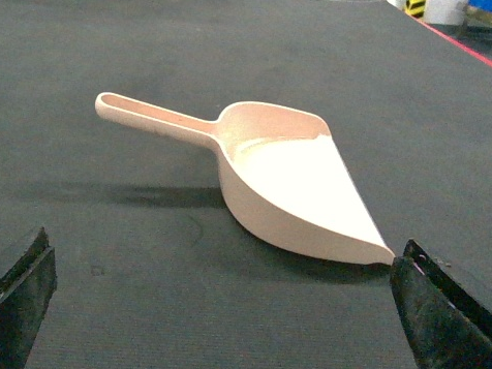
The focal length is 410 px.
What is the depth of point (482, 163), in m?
0.52
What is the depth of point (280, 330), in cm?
30.8
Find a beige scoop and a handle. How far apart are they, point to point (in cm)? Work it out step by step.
Beige scoop: pixel (287, 188), depth ≈ 44.9 cm
Handle: pixel (116, 108), depth ≈ 39.1 cm
Gap in the image plane ≈ 19.4 cm
Depth gap = 44.9 - 39.1 = 5.8 cm
Straight-line distance = √(gap in the image plane² + depth gap²) = √(19.4² + 5.8²) = 20.2 cm
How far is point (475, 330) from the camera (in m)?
0.07
